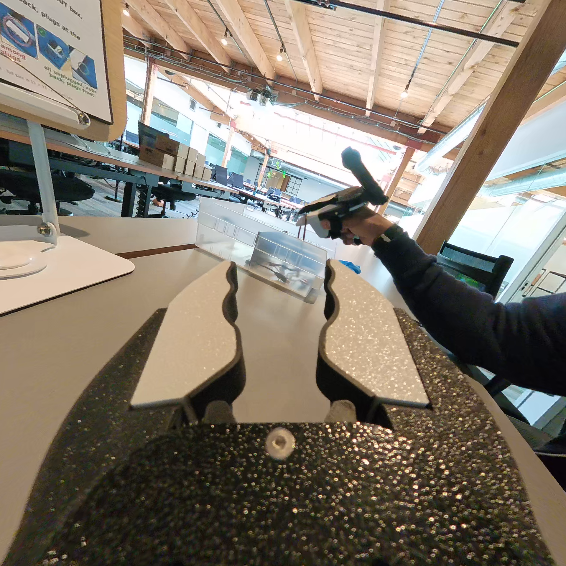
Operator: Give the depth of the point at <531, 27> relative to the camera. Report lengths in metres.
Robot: That's 1.302 metres.
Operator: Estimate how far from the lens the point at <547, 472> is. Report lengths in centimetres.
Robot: Its depth is about 25.9 centimetres.
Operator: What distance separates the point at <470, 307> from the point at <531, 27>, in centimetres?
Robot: roughly 196.3 centimetres
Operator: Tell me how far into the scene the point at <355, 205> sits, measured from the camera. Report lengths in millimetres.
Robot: 469 millimetres from the camera.
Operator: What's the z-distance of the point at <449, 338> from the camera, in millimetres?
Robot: 457 millimetres or so.
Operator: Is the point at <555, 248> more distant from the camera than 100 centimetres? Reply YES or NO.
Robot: YES.
